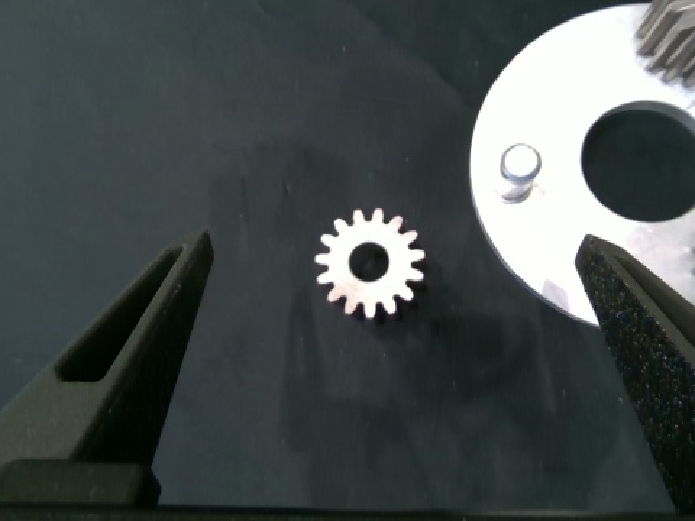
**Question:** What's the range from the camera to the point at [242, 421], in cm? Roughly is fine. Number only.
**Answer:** 20

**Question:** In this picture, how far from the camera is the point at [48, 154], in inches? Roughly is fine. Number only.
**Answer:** 9

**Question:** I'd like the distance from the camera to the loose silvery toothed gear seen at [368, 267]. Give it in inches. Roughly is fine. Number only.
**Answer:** 8

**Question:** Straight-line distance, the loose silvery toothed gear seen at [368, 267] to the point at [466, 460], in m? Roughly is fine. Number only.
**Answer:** 0.09

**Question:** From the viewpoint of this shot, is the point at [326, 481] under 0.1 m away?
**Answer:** Nope.

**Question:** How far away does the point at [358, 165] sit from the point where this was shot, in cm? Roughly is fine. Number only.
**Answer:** 21

